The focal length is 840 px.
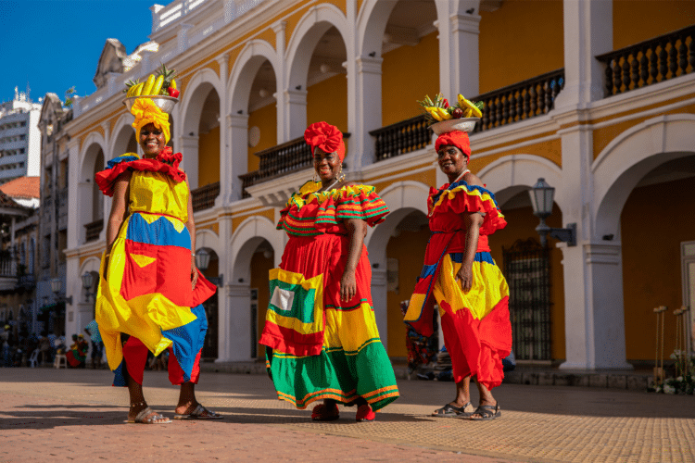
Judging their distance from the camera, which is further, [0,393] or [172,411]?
[0,393]

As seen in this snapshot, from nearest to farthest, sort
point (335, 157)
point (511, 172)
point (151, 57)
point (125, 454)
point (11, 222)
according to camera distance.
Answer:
1. point (125, 454)
2. point (335, 157)
3. point (511, 172)
4. point (151, 57)
5. point (11, 222)

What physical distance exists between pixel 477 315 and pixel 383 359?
2.69ft

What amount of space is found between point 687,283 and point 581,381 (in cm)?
439

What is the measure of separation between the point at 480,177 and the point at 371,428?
31.3 feet

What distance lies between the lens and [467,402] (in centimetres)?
591

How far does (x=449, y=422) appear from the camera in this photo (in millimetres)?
5434

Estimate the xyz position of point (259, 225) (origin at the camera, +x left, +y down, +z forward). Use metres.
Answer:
(2.14, -0.15, 20.45)

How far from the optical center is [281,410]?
643 centimetres

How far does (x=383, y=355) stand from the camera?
535 cm

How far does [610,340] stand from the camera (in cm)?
1205

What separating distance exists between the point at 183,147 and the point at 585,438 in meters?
19.9

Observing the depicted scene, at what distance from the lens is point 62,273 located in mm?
36688

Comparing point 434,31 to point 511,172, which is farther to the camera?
point 434,31

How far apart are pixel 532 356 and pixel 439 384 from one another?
6328 mm

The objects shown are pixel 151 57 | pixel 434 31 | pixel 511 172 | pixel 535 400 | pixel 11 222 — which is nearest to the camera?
pixel 535 400

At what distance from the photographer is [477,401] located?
7.66m

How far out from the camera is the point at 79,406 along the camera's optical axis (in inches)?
268

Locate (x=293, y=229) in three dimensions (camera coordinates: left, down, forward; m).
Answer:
(0.37, -0.02, 5.64)

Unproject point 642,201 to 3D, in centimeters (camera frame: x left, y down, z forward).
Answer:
(-538, -55, 1527)

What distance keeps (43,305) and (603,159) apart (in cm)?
3324

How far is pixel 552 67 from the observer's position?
15789mm
